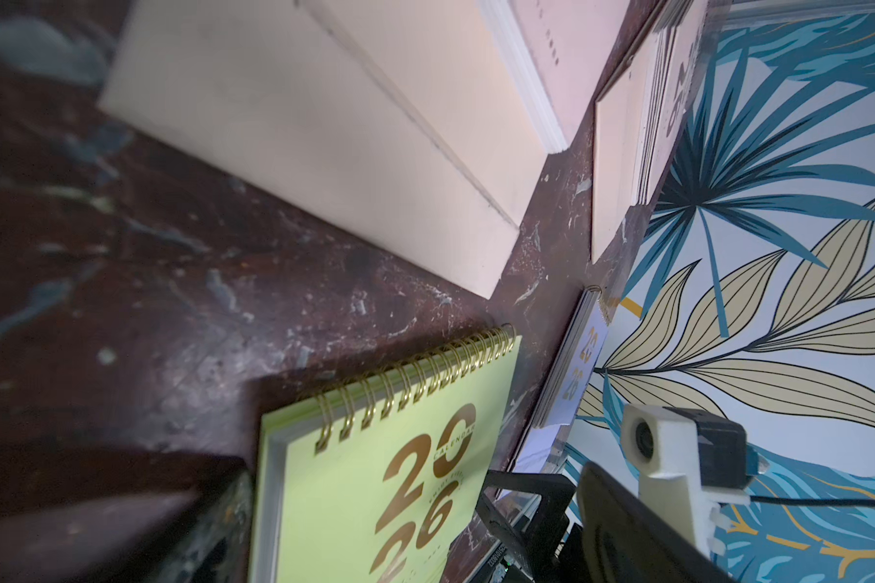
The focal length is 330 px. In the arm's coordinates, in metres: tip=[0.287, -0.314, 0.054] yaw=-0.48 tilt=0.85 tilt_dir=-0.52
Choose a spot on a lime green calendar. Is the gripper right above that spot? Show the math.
Lime green calendar: pixel (374, 456)
Going straight down, the gripper lands at: (366, 434)
Error right in the picture ≈ 0.002 m
Error up in the picture ≈ -0.012 m
Picture right, in the arm's axes = (cos(yaw), sin(yaw)) = (cos(-0.48), sin(-0.48)) = (0.887, -0.462)
Picture up, in the arm's axes = (-sin(yaw), cos(yaw)) = (0.462, 0.887)
Move = error right · picture right + error up · picture up = 0.002 · (0.887, -0.462) + (-0.012) · (0.462, 0.887) = (-0.004, -0.012) m
Target = tip + move = (0.287, -0.314) + (-0.004, -0.012) = (0.283, -0.326) m
Distance to move = √((-0.004)² + (-0.012)²) = 0.013 m
Lined up (within 0.02 m)? 0.013 < 0.02, so yes
